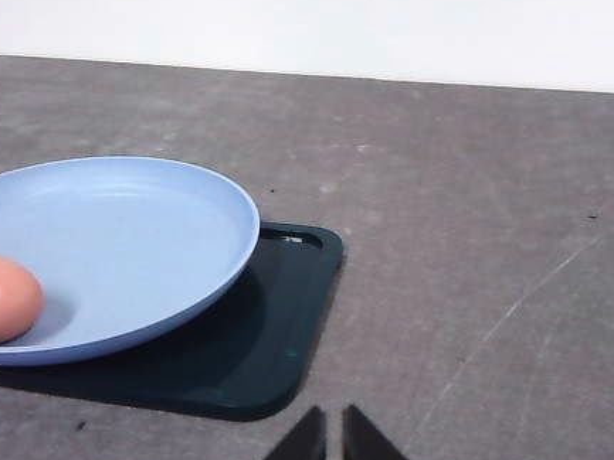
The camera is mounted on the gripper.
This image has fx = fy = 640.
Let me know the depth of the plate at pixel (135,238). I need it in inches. Approx. 15.4 inches.
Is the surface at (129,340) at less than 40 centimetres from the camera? Yes.
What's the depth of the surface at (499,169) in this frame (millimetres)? Approx. 506 millimetres.
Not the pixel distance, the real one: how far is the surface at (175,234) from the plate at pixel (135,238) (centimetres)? Approx. 2.4 centimetres.
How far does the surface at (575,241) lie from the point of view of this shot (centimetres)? Approx. 41.0 centimetres.
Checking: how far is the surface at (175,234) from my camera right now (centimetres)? Approx. 39.2 centimetres.
